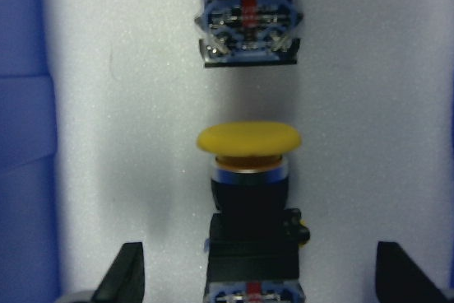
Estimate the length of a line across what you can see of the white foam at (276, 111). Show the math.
Physical size ≈ 16.5 cm
Edge pixels: (58, 111), (450, 111)
Apparent size = 450 - 58 = 392 px
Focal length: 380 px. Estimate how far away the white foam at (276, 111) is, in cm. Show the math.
Depth = focal length * physical size / apparent size = 380 * 16.5 / 392 = 16.0 cm
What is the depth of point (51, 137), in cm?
15.9
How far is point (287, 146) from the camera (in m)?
0.146
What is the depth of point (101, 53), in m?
0.160
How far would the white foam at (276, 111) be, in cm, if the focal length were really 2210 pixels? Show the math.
Depth = focal length * physical size / apparent size = 2210 * 16.5 / 392 = 93.0 cm
